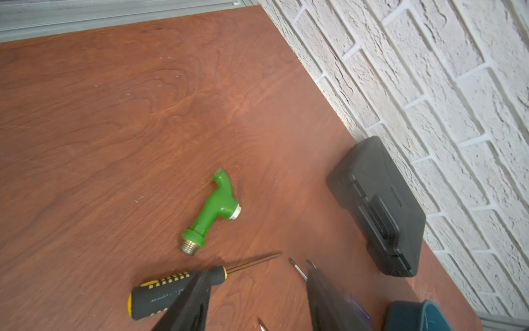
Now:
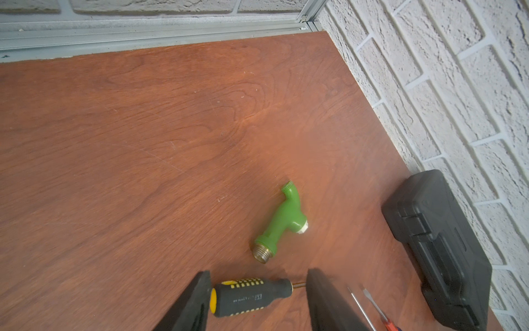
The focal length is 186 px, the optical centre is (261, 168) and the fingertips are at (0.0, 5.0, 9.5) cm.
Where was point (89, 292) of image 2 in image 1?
out of view
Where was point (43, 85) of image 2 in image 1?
out of view
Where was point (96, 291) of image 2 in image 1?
out of view
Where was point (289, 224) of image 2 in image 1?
[219, 212]
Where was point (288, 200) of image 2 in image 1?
[219, 188]
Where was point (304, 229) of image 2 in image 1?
[236, 214]
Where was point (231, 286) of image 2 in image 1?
[149, 286]
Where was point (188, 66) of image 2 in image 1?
[83, 57]
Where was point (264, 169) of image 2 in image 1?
[191, 160]
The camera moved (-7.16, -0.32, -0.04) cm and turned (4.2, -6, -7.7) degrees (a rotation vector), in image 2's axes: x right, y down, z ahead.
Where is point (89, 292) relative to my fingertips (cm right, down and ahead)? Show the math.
Same point in image 1: out of view, so can't triangulate
Depth by eye ≈ 14.9 cm
Right of the camera ≈ -13.9 cm
Down from the camera ≈ 9.3 cm
Offset = (right, down, depth) - fingertips = (-13.9, 9.3, 14.9) - (0.0, 5.0, 9.5) = (-13.9, 4.3, 5.4) cm
Between the fingers? no
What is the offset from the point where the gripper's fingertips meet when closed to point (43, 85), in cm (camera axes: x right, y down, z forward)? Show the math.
Same point in image 1: out of view, so can't triangulate
Depth by eye ≈ 17.2 cm
Right of the camera ≈ -20.2 cm
Down from the camera ≈ -7.3 cm
Offset = (right, down, depth) - fingertips = (-20.2, -7.3, 17.2) - (0.0, 5.0, 9.5) = (-20.2, -12.3, 7.7) cm
Between the fingers? no
